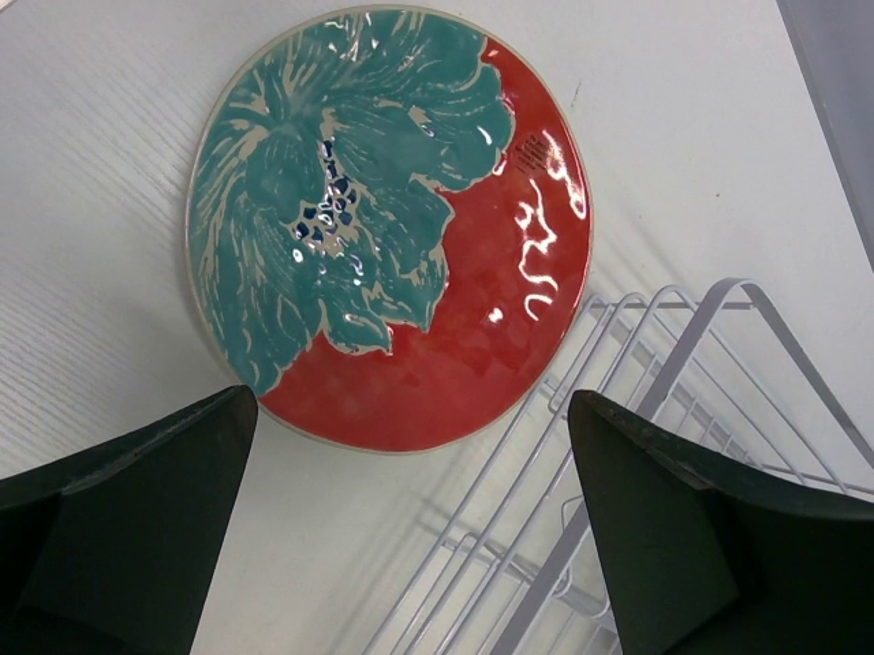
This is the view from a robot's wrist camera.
Q: From the wrist camera view, is the red plate at [451, 341] on the gripper's left side? Reply YES or NO.
A: NO
Q: How far must you still advance to be level with the red plate at [451, 341]? Round it.
A: Roughly 0.10 m
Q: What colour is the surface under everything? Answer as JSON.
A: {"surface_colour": "white"}
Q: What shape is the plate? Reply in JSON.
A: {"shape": "round"}
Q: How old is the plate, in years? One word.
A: Unknown
